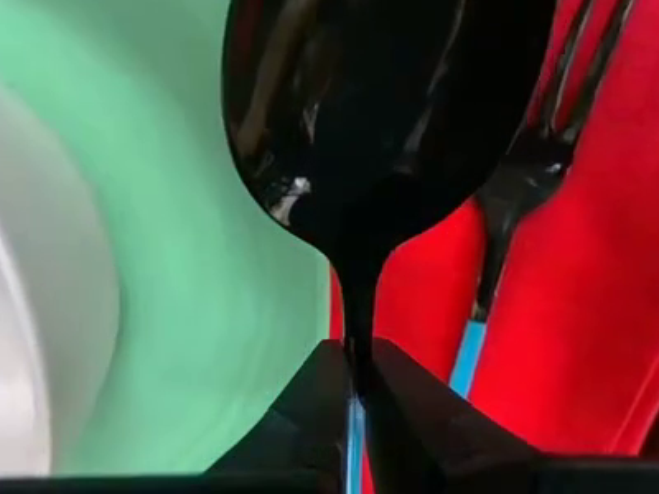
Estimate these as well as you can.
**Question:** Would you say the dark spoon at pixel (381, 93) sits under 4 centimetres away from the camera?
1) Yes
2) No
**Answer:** 2) No

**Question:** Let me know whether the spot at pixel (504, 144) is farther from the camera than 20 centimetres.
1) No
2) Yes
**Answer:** 1) No

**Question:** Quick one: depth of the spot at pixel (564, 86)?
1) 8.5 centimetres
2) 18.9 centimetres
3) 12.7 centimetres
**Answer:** 3) 12.7 centimetres

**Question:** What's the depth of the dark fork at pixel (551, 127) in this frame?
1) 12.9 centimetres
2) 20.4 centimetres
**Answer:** 1) 12.9 centimetres

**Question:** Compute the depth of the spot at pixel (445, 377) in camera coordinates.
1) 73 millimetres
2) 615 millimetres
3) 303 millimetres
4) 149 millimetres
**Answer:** 4) 149 millimetres

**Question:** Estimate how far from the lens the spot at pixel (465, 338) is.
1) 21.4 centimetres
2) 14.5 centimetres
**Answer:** 2) 14.5 centimetres

